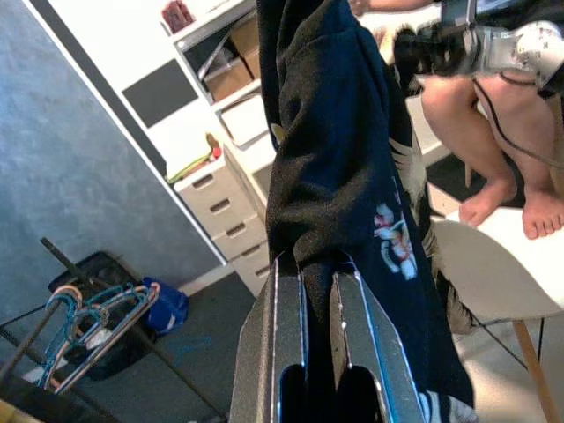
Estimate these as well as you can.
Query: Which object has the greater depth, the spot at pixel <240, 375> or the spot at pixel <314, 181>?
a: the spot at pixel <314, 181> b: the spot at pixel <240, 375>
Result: a
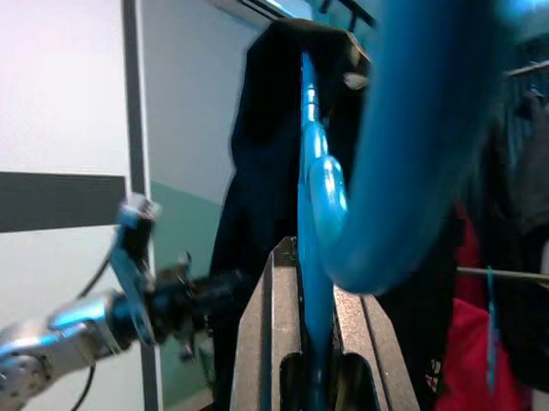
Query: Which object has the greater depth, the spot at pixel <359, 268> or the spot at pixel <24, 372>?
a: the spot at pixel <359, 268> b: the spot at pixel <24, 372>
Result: b
